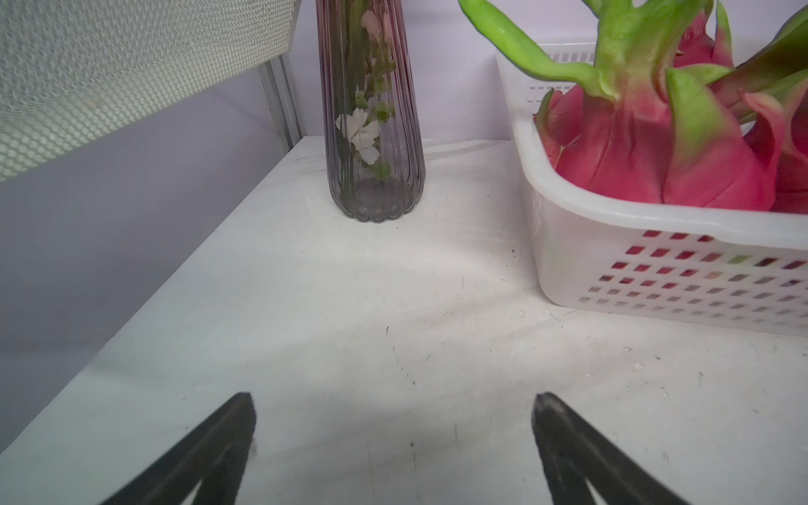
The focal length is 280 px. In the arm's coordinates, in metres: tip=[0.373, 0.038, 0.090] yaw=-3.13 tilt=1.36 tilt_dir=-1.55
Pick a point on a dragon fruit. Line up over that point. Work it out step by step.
Dragon fruit: at (641, 134)
Going straight down, the gripper lands at: (407, 479)
Error right in the picture: about 0.127 m
Error up in the picture: about 0.106 m
Picture right, in the arm's axes = (cos(yaw), sin(yaw)) = (cos(-3.13), sin(-3.13)) = (-1.000, -0.012)
Picture up, in the arm's axes = (-sin(yaw), cos(yaw)) = (0.012, -1.000)
Move = error right * picture right + error up * picture up = 0.127 * (-1.000, -0.012) + 0.106 * (0.012, -1.000) = (-0.126, -0.108) m
Goal = tip + move = (0.373, 0.038) + (-0.126, -0.108) = (0.247, -0.070) m
Distance to move = sqrt((-0.126)^2 + (-0.108)^2) = 0.166 m
Lined up to begin with (within 0.02 m)? 0.166 >= 0.02, so no
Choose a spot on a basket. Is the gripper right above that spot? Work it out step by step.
Basket: at (666, 261)
Going straight down, the gripper lands at: (407, 479)
Error right in the picture: about 0.135 m
Error up in the picture: about 0.064 m
Picture right, in the arm's axes = (cos(yaw), sin(yaw)) = (cos(-3.13), sin(-3.13)) = (-1.000, -0.012)
Picture up, in the arm's axes = (-sin(yaw), cos(yaw)) = (0.012, -1.000)
Move = error right * picture right + error up * picture up = 0.135 * (-1.000, -0.012) + 0.064 * (0.012, -1.000) = (-0.134, -0.066) m
Goal = tip + move = (0.373, 0.038) + (-0.134, -0.066) = (0.239, -0.028) m
Distance to move = sqrt((-0.134)^2 + (-0.066)^2) = 0.149 m
Lined up (within 0.02 m)? 0.149 >= 0.02, so no
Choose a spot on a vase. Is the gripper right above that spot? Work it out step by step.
Vase: at (374, 150)
Going straight down, the gripper lands at: (407, 479)
Error right in the picture: about -0.020 m
Error up in the picture: about 0.199 m
Picture right, in the arm's axes = (cos(yaw), sin(yaw)) = (cos(-3.13), sin(-3.13)) = (-1.000, -0.012)
Picture up, in the arm's axes = (-sin(yaw), cos(yaw)) = (0.012, -1.000)
Move = error right * picture right + error up * picture up = -0.020 * (-1.000, -0.012) + 0.199 * (0.012, -1.000) = (0.022, -0.199) m
Goal = tip + move = (0.373, 0.038) + (0.022, -0.199) = (0.395, -0.161) m
Distance to move = sqrt(0.022^2 + (-0.199)^2) = 0.200 m
Lined up (within 0.02 m)? 0.200 >= 0.02, so no
